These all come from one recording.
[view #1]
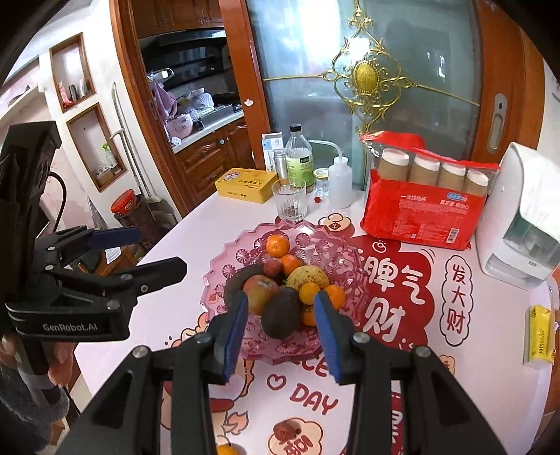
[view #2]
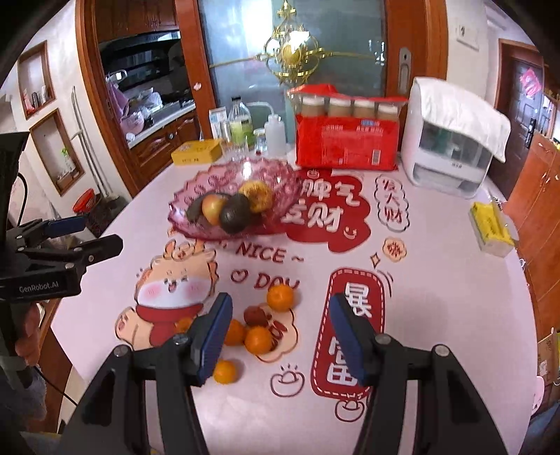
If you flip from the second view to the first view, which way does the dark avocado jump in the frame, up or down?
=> down
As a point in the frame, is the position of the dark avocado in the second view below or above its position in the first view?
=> above
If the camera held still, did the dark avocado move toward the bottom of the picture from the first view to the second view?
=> no
